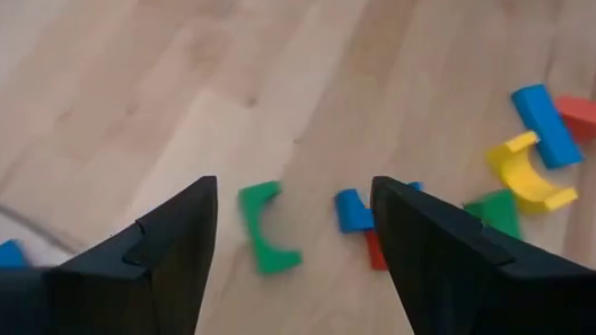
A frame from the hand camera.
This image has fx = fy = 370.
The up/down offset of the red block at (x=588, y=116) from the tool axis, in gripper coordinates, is 37 millimeters down.
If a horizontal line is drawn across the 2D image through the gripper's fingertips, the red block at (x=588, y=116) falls above it.
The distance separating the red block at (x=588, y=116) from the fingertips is 349 millimeters.
